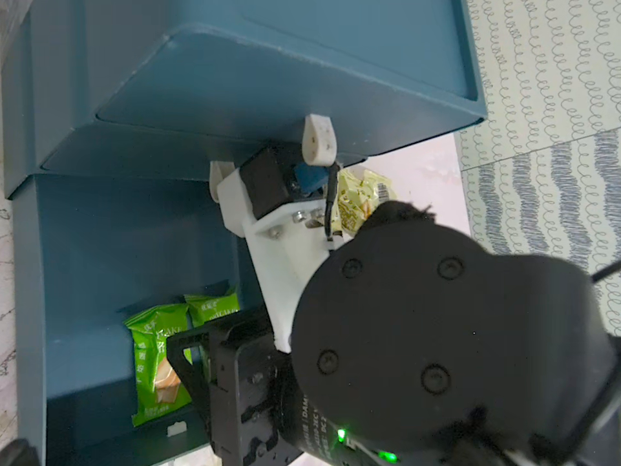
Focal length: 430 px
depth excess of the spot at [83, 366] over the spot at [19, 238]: 1.5 inches
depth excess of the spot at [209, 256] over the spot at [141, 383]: 2.5 inches
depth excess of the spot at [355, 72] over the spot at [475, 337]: 1.8 inches
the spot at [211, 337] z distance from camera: 8.7 inches
